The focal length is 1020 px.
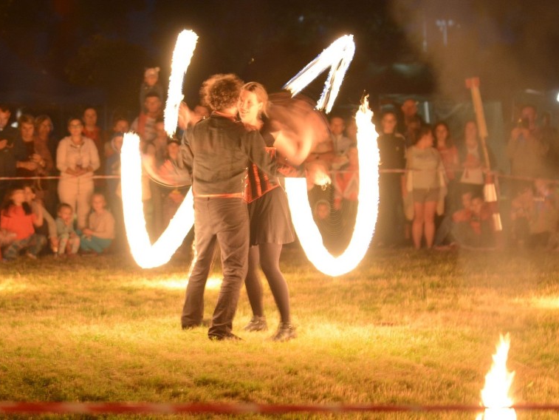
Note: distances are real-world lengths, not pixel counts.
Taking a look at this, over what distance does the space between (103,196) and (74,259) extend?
1.12 m

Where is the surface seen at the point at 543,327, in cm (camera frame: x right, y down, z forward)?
(219, 97, 849)

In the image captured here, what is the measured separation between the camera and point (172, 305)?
9.72 metres

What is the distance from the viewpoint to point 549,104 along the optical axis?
67.7 feet

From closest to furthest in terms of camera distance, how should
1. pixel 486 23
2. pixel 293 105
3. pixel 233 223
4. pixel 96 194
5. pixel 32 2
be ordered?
pixel 233 223, pixel 293 105, pixel 96 194, pixel 486 23, pixel 32 2

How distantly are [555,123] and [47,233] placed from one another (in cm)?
1154

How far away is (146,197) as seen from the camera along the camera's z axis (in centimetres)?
1430

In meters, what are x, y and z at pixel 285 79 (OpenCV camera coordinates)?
(0.14, -3.14, 24.67)

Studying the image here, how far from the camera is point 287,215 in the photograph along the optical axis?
8.06 metres

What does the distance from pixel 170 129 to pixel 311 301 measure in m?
2.19

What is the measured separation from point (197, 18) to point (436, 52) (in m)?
10.6

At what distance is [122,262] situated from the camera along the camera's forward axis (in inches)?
520

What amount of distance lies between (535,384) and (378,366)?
1.06 meters

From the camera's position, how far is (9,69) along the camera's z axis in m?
18.3

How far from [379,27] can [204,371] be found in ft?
84.4

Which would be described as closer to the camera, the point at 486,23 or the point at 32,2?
the point at 486,23

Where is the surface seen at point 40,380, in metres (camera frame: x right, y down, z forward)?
(-1.55, 1.11, 6.64)

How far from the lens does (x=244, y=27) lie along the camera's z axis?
3105cm

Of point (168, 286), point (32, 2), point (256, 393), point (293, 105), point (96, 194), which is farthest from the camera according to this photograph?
point (32, 2)

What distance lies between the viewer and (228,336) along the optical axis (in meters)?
7.93

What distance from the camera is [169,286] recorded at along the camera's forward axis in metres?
11.1

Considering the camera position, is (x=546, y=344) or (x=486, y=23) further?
(x=486, y=23)

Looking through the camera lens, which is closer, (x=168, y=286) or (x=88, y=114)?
(x=168, y=286)
